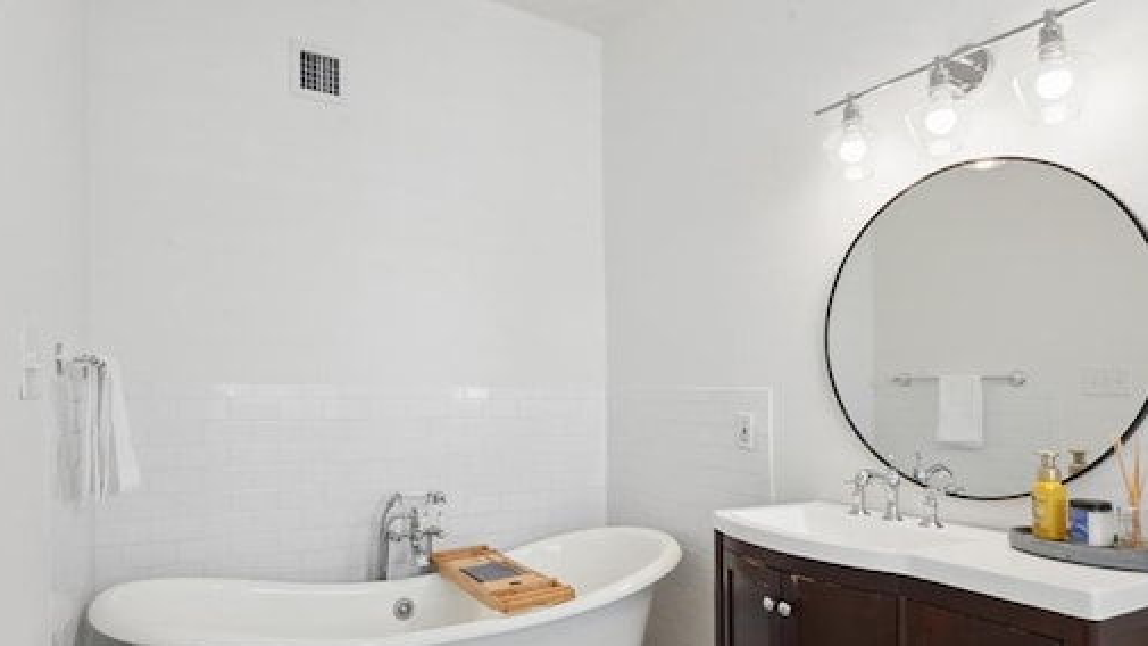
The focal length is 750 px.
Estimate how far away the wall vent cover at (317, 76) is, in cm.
279.3
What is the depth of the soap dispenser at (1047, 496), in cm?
162.2
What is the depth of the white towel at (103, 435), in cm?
197.9
